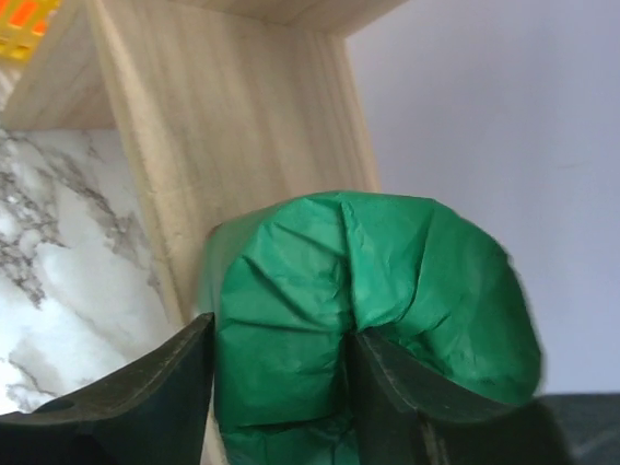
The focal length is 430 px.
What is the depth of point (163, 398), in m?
0.09
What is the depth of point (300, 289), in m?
0.12
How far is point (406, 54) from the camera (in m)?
0.41
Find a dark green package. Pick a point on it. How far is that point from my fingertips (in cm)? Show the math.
Where the fingertips would meet: pixel (279, 321), depth: about 14.9 cm
Dark green package: pixel (312, 268), depth: about 12.4 cm
Ahead = object depth - fingertip depth = 12.4 - 14.9 = -2.5 cm
Right of the fingertips: about 1.0 cm
Down from the fingertips: about -1.9 cm
Distance = sqrt(ahead^2 + right^2 + down^2) = sqrt((-2.5)^2 + 1.0^2 + (-1.9)^2) = 3.3 cm
